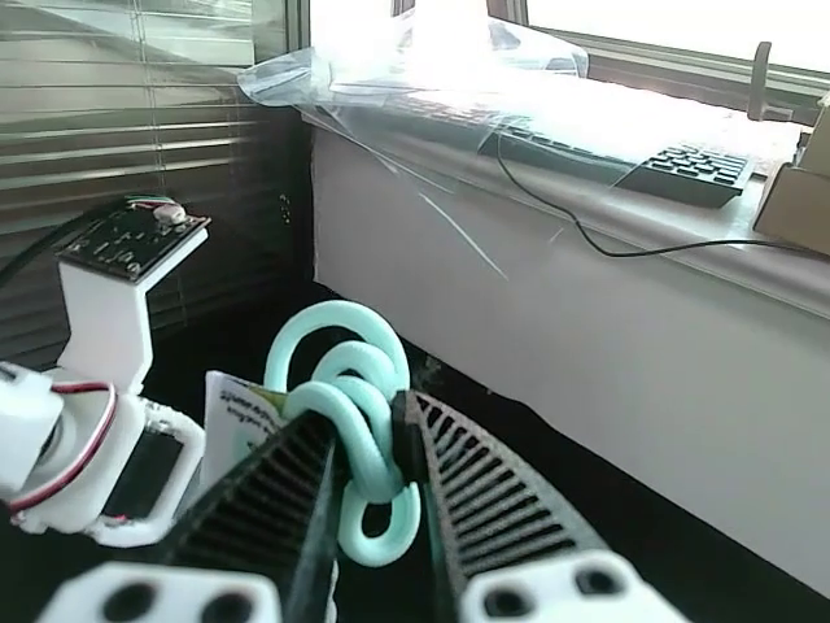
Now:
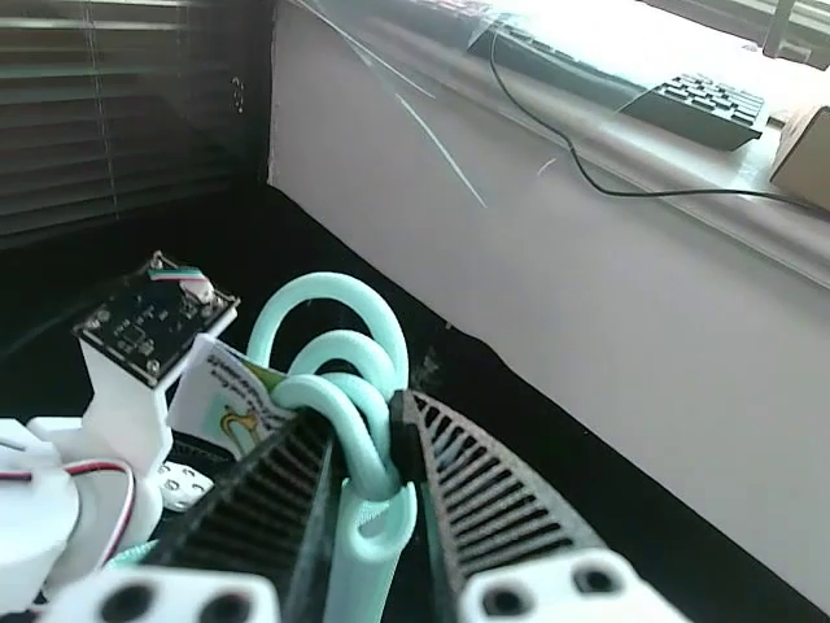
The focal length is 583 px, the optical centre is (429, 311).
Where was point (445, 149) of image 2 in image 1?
[468, 234]
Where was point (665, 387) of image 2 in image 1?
[698, 428]
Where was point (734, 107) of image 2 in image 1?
[717, 170]
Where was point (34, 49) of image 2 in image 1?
[114, 191]
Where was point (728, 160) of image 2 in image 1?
[717, 216]
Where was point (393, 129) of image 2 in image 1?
[421, 222]
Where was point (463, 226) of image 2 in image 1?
[492, 299]
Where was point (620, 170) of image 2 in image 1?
[621, 235]
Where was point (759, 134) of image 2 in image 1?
[740, 191]
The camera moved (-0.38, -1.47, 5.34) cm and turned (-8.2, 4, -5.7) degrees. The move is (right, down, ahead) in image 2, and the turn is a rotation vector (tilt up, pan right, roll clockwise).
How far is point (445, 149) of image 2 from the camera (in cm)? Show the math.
In image 1: (468, 234)
Lens distortion: small
Corrected for the turn = (468, 234) rotated by (8.2, -4, 5.7) degrees = (440, 150)
Parallax in x = 440 - 445 = -5 px, too small to triangulate
Depth by eye: about 53.1 cm
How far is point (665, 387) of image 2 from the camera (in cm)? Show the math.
In image 1: (698, 428)
Lens distortion: small
Corrected for the turn = (698, 428) rotated by (8.2, -4, 5.7) degrees = (637, 364)
Parallax in x = 637 - 665 = -28 px
Pixels from centre = 637 - 429 = 208 px
Depth = (focal length * move right - pixels from centre * move ahead) / parallax = (583 * (-0.38) - 208 * 5.34) / (-28) = (-221.54 - 1110.72) / (-28) = -1332.26 / (-28) = 47.6 cm
